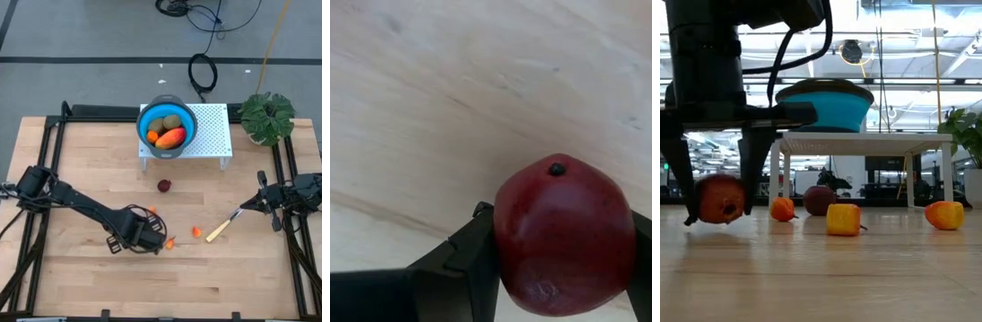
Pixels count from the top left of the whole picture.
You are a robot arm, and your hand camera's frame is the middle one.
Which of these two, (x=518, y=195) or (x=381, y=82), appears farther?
(x=381, y=82)

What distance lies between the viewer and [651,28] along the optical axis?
0.334 ft

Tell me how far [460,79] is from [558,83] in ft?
0.119

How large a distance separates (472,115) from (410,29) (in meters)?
0.035

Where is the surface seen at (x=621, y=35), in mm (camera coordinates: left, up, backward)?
(-49, 47, -103)

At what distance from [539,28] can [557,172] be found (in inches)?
2.18

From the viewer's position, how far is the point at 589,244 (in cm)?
7.4

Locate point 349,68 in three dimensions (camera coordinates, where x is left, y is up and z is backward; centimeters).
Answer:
(4.8, 3.2, -10.7)

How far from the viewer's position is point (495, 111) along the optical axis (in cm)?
11.0

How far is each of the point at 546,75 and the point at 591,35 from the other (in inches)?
0.87

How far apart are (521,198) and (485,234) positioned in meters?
0.014

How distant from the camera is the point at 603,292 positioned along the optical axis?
3.05 inches

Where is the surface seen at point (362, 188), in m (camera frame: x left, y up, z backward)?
(0.048, -0.010, -0.118)

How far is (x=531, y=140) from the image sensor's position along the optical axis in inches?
4.43

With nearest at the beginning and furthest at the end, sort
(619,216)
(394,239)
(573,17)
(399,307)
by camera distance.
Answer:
(399,307) < (619,216) < (573,17) < (394,239)

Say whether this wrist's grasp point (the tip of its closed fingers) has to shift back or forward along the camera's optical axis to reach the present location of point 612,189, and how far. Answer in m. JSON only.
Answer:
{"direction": "back", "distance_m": 0.027}

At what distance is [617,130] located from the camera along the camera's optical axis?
0.366 feet

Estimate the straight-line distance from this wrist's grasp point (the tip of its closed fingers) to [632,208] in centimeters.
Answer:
4.0

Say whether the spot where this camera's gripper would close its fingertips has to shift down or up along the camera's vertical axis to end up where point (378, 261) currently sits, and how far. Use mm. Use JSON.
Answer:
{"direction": "down", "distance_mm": 21}

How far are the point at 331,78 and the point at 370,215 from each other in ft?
0.171

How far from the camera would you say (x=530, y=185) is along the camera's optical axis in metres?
0.081

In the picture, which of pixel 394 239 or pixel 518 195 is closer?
pixel 518 195

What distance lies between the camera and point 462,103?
0.109 metres

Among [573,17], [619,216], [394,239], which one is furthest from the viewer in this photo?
[394,239]

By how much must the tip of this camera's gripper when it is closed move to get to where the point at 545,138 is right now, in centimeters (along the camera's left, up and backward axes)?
(0.4, 2.9, -0.6)

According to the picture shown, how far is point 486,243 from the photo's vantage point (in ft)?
0.248
